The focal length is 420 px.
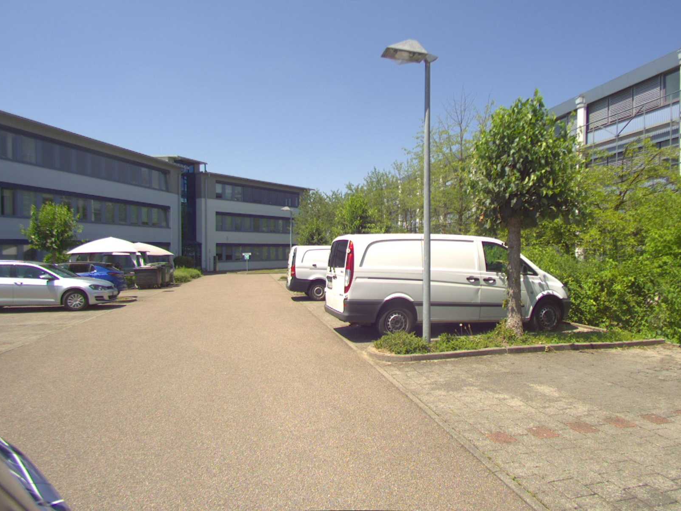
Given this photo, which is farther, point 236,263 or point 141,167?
point 236,263

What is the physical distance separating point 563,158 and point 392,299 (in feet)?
11.2

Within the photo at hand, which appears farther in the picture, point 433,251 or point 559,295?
point 559,295

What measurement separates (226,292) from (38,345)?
12576 millimetres

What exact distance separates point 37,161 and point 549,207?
30.9m

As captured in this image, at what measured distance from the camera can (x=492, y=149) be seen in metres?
6.76

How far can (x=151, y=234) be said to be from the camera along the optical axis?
37155 mm

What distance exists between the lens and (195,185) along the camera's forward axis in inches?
1730

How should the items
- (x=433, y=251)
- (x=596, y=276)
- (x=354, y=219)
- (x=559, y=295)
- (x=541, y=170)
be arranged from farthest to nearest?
(x=354, y=219) > (x=596, y=276) > (x=559, y=295) > (x=433, y=251) > (x=541, y=170)

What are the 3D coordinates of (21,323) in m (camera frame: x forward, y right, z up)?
(10.86, -7.87, -1.64)

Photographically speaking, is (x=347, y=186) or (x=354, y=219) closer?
(x=354, y=219)

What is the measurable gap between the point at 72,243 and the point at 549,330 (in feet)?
51.5

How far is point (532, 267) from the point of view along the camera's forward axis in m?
8.11

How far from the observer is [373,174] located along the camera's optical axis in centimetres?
3708

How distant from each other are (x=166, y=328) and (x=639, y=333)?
380 inches

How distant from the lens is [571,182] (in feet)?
20.3

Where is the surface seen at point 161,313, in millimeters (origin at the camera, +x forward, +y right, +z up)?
(12368, -5111, -1607)

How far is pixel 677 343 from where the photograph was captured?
6.77 meters

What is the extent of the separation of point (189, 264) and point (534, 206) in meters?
35.8

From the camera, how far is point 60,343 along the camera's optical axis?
315 inches

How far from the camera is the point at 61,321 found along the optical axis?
11.2 metres

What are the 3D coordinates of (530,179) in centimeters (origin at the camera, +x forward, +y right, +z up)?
(652, 298, 115)

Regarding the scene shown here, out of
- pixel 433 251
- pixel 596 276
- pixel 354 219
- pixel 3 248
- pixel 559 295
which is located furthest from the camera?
pixel 3 248
